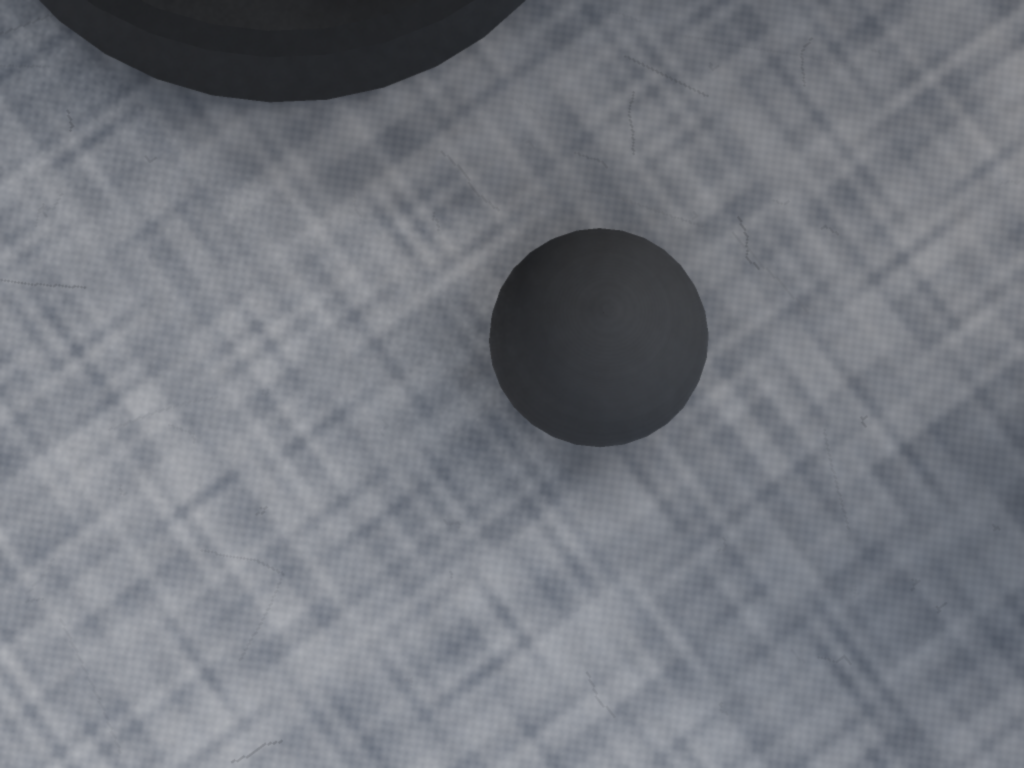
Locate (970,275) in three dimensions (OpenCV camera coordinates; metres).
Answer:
(0.094, -0.022, 0.637)

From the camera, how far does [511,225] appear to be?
63.4cm

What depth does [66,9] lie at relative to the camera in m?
0.623

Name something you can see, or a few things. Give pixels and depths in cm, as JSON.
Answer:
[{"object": "ball", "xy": [598, 337], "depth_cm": 58.6}]

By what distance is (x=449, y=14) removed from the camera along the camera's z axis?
2.005 ft

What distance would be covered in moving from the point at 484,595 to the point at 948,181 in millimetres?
130

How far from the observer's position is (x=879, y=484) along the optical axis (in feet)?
2.053

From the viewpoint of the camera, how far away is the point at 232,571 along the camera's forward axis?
61.4 cm

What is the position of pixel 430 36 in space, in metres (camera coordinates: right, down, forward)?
(-0.016, -0.069, 0.617)

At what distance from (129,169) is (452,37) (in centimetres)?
7.1

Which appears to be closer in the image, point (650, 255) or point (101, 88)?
point (650, 255)

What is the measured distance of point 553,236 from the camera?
0.634 meters

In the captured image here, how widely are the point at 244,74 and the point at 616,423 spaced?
0.340 ft

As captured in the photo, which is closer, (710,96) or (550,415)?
(550,415)

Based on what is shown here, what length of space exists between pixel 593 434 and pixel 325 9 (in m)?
0.098

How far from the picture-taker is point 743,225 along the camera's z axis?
2.090 ft

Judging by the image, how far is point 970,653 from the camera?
619mm
